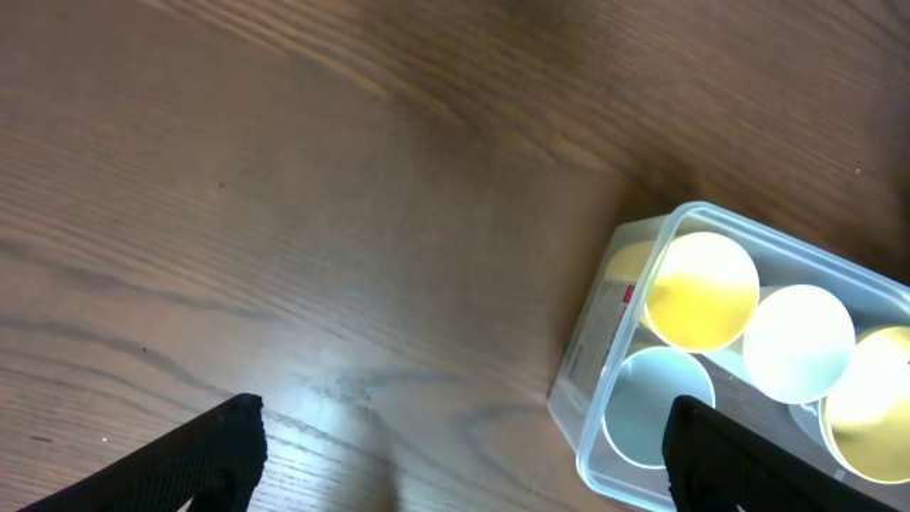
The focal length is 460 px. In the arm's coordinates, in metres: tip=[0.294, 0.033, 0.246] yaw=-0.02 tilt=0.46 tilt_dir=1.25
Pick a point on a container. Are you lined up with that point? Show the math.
Container: pixel (791, 262)
Spot straight below the gripper: (407, 293)
Gap right in the picture ≈ 0.253 m
Gap up in the picture ≈ 0.028 m
Picture right, in the arm's axes = (cos(yaw), sin(yaw)) = (cos(-0.02), sin(-0.02)) = (1.000, -0.020)
Picture up, in the arm's axes = (-sin(yaw), cos(yaw)) = (0.020, 1.000)
Move = gap right × picture right + gap up × picture up = 0.253 × (1.000, -0.020) + 0.028 × (0.020, 1.000) = (0.254, 0.023) m
New position = tip + move = (0.294, 0.033) + (0.254, 0.023) = (0.548, 0.056) m
Length of the move = √(0.254² + 0.023²) = 0.255 m
Lined up (within 0.02 m)? 0.255 ≥ 0.02, so no
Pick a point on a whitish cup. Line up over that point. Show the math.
Whitish cup: pixel (661, 374)
Spot straight below the gripper: (407, 293)
Gap right in the picture ≈ 0.160 m
Gap up in the picture ≈ -0.045 m
Picture right, in the arm's axes = (cos(yaw), sin(yaw)) = (cos(-0.02), sin(-0.02)) = (1.000, -0.020)
Picture up, in the arm's axes = (-sin(yaw), cos(yaw)) = (0.020, 1.000)
Move = gap right × picture right + gap up × picture up = 0.160 × (1.000, -0.020) + (-0.045) × (0.020, 1.000) = (0.159, -0.048) m
New position = tip + move = (0.294, 0.033) + (0.159, -0.048) = (0.453, -0.015) m
Length of the move = √(0.159² + (-0.048)²) = 0.166 m
Already lined up (within 0.02 m)? 0.166 ≥ 0.02, so no
